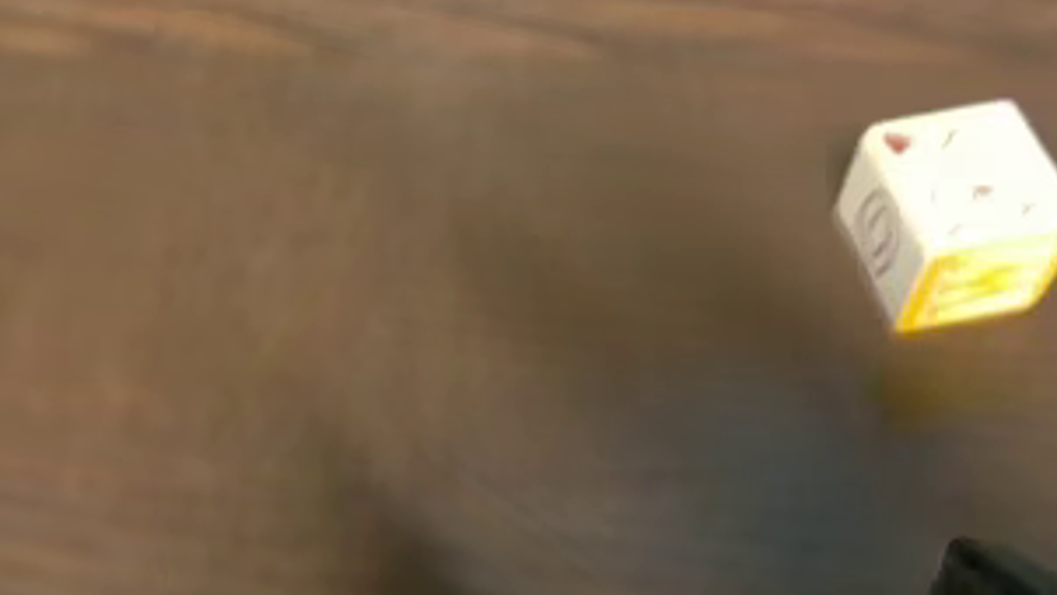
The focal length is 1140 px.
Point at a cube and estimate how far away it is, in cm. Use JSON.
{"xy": [957, 204], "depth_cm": 20.7}
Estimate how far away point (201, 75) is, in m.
0.291
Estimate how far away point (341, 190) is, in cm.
26.3
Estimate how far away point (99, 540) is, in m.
0.219
